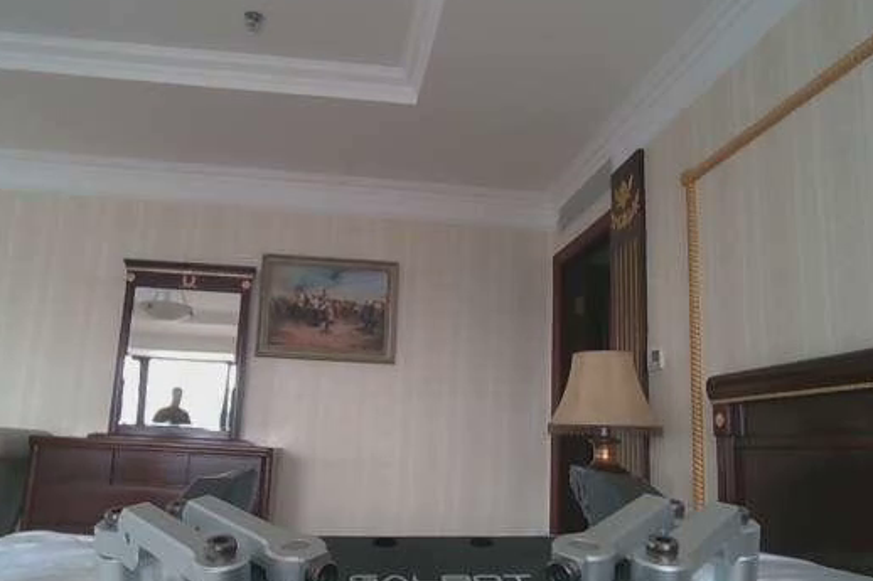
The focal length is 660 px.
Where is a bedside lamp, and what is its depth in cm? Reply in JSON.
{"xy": [604, 399], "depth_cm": 248.4}
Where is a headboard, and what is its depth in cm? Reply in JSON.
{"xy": [824, 440], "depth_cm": 166.7}
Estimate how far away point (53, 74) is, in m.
2.974
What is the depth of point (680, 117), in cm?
261.0
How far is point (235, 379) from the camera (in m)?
3.711
